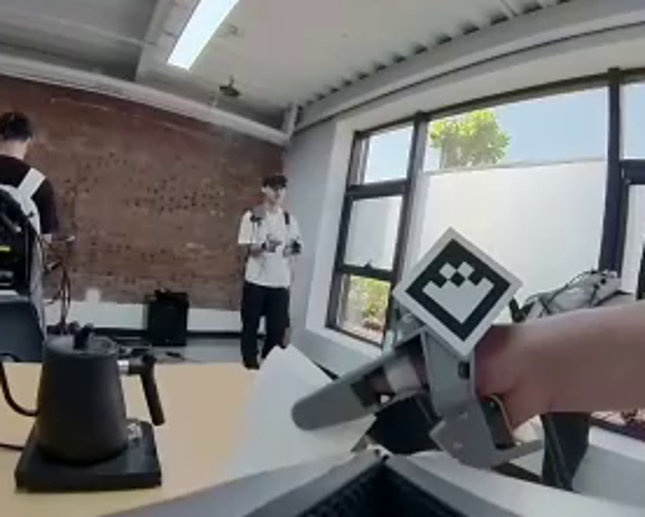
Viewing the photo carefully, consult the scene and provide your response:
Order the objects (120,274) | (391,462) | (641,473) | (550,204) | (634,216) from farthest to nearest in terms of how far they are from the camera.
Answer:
(120,274) > (550,204) > (634,216) > (641,473) > (391,462)

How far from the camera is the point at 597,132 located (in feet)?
5.769

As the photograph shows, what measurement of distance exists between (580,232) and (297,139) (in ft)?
10.728

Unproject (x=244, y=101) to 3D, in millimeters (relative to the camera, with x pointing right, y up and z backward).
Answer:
(-941, 1832, -4007)

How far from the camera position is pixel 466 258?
220 millimetres

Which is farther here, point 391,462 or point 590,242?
point 590,242

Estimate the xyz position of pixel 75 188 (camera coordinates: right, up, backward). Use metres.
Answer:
(-2.457, 0.713, -3.220)

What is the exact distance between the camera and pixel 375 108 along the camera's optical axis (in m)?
3.099

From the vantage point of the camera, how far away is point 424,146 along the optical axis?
2.955 m

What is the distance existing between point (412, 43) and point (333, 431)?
114.41 inches

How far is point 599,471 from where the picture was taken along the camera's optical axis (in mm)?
1227

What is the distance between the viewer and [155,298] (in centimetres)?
349.3

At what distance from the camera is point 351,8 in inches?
85.56

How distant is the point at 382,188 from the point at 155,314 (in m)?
2.551

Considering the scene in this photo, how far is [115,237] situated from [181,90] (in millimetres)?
1688

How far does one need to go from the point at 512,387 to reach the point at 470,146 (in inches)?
108.90

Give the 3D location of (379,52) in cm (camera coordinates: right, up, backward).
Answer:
(42.9, 170.4, -267.7)

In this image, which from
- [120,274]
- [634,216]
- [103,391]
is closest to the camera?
[103,391]

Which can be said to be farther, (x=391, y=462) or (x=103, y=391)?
(x=103, y=391)

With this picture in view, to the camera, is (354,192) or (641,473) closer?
(641,473)

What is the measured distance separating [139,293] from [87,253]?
26.25 inches

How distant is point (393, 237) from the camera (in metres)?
3.132

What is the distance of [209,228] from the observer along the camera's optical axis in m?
4.015
